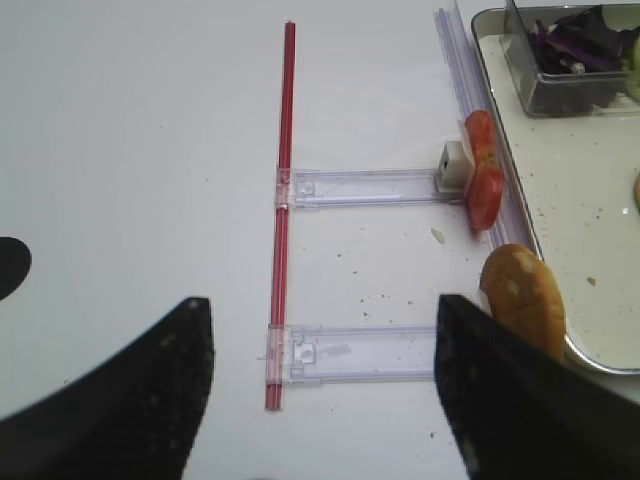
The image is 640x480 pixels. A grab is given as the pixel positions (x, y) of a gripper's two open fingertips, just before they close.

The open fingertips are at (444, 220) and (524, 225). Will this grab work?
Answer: Yes

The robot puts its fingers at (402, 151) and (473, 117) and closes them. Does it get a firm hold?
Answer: No

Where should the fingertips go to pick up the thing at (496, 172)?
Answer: [[426, 176], [506, 169]]

